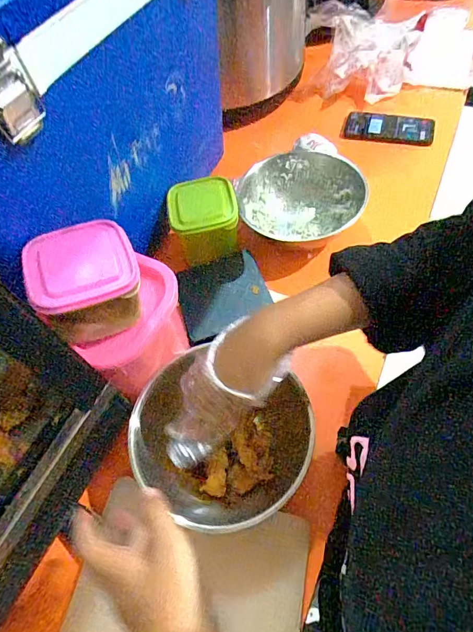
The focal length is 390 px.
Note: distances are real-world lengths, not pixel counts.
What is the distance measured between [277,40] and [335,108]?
0.612 ft

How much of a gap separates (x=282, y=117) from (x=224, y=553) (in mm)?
861

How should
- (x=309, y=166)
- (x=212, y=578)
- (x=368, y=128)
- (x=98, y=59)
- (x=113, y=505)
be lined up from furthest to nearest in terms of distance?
(x=368, y=128) > (x=309, y=166) > (x=98, y=59) > (x=113, y=505) > (x=212, y=578)

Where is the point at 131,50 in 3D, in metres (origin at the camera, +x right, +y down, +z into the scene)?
(-0.148, -0.374, 0.544)

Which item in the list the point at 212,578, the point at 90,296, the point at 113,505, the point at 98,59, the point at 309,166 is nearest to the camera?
the point at 90,296

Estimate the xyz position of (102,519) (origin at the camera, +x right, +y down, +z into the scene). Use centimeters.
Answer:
(-15.2, 23.1, 44.1)

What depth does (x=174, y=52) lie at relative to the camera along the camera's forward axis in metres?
0.535

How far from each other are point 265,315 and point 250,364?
49 millimetres

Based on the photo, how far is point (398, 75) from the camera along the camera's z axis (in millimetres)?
857

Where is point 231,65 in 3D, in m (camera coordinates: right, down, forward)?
(-0.010, -0.519, 0.800)

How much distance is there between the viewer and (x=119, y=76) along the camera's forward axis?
0.576 metres

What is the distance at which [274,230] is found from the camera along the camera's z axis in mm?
656

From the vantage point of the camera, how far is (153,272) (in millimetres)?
438

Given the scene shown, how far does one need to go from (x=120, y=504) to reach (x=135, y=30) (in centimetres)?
61.0

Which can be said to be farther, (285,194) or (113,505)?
(285,194)

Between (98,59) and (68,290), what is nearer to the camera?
(68,290)

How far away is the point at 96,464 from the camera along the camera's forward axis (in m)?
0.454

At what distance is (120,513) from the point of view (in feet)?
1.477

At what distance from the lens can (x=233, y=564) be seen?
16.23 inches

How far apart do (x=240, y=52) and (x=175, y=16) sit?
0.334 metres

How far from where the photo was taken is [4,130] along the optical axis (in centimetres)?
59.9

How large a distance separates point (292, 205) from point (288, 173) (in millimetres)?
54

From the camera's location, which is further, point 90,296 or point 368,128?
point 368,128
